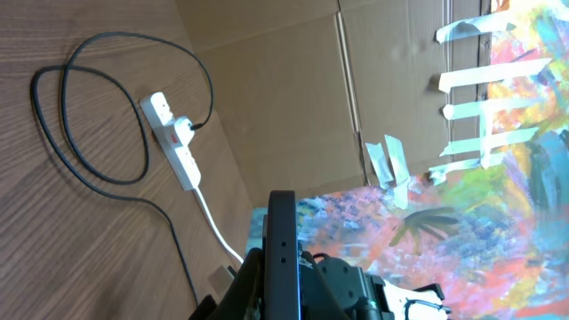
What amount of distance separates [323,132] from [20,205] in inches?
31.64

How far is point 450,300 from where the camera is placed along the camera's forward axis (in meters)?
1.35

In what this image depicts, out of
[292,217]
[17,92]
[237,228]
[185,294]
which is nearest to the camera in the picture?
[292,217]

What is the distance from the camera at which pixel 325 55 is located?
860 mm

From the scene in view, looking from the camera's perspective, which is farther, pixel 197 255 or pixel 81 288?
pixel 197 255

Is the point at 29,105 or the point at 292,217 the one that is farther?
the point at 29,105

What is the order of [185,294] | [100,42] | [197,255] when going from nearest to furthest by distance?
1. [100,42]
2. [185,294]
3. [197,255]

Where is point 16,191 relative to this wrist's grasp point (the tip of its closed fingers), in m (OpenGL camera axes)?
(-0.265, 0.003, -0.188)

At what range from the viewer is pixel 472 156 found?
3.331ft

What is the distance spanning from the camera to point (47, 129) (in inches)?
12.74

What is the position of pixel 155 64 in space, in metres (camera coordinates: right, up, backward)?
(-0.279, 0.206, -0.615)

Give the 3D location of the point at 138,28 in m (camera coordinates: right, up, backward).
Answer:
(-0.299, 0.270, -0.583)

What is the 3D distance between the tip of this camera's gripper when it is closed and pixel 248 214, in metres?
0.94

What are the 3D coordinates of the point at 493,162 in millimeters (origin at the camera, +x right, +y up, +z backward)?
(746, -6, -1023)

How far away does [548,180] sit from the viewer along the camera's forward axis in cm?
104.8

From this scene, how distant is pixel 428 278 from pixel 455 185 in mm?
486

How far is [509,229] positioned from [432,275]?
1.194 ft

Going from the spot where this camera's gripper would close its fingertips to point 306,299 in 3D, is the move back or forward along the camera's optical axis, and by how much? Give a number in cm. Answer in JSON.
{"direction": "back", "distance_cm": 3.0}

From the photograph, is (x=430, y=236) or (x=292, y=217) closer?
(x=292, y=217)

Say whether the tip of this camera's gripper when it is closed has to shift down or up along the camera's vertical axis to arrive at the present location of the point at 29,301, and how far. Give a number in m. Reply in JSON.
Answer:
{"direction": "down", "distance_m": 0.100}

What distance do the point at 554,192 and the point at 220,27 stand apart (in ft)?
4.32

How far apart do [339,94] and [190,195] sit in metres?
0.55

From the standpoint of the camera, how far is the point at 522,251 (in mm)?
1203

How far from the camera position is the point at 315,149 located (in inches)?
39.40

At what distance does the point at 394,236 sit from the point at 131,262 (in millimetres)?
1036

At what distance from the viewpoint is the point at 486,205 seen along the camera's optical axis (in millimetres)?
1110

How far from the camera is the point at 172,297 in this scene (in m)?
0.49
